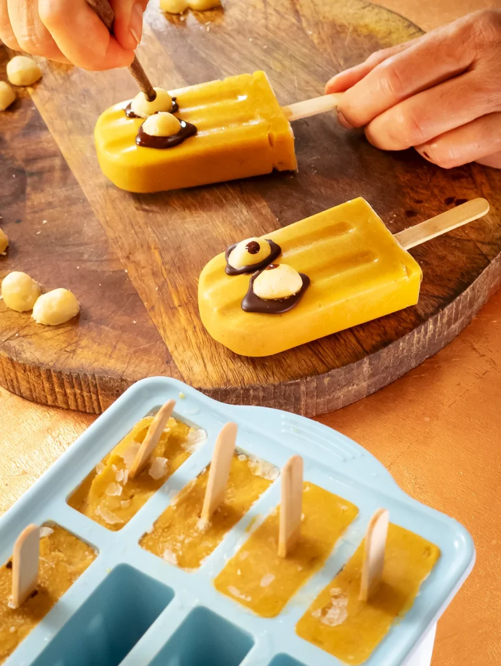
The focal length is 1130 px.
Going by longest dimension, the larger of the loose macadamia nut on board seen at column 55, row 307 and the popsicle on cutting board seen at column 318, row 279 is the popsicle on cutting board.
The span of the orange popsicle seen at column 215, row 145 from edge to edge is 5.1 cm.
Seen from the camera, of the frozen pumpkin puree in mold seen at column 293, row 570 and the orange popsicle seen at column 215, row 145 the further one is the orange popsicle.
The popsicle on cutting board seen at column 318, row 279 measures 5.3 cm across.
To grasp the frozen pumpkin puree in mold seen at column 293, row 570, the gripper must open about 2.4 cm.
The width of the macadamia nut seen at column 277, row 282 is 2.2 cm.
